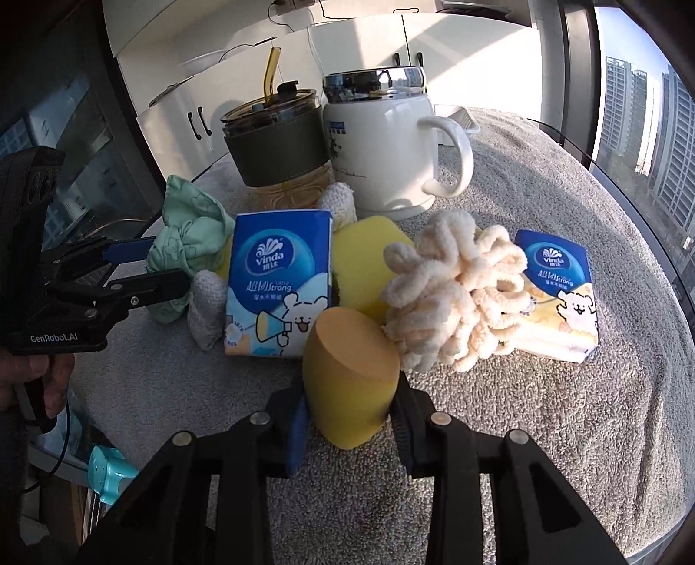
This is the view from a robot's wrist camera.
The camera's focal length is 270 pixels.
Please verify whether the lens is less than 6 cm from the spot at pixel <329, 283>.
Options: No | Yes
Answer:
No
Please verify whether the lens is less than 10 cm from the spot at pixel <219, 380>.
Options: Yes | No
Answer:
No
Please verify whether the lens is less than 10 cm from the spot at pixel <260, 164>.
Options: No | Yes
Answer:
No
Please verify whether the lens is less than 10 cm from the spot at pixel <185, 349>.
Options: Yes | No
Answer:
No
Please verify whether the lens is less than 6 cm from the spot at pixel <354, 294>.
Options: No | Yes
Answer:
No
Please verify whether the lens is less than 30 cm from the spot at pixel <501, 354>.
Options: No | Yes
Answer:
Yes
